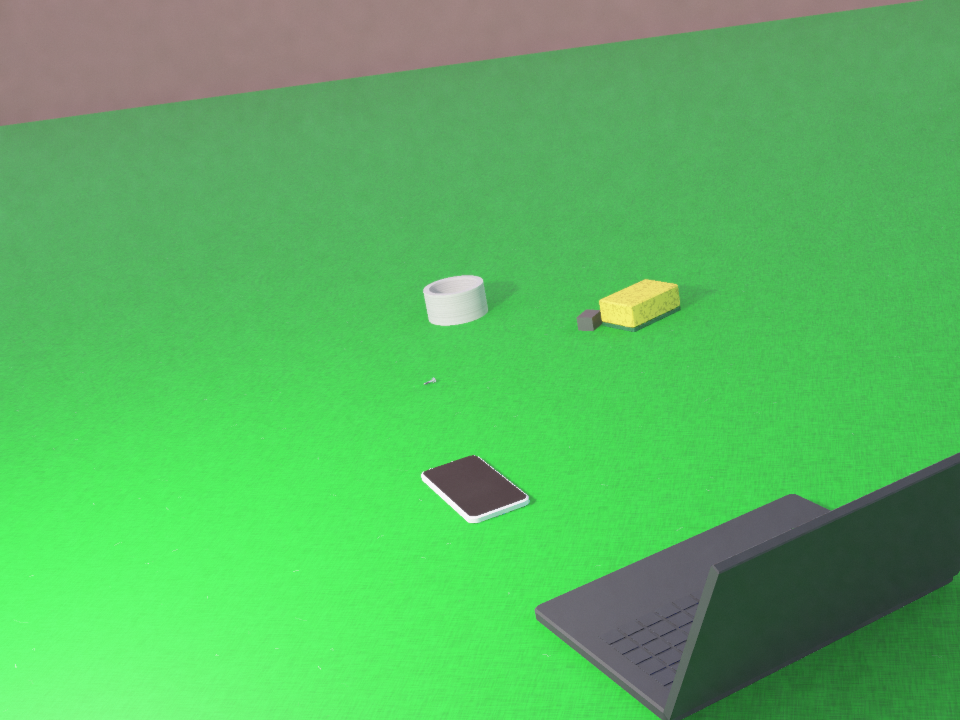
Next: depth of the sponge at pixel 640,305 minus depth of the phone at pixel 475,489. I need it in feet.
1.3 feet.
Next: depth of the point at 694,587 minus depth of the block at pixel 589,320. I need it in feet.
-2.3 feet.
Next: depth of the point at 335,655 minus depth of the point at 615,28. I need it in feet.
-11.5 feet.
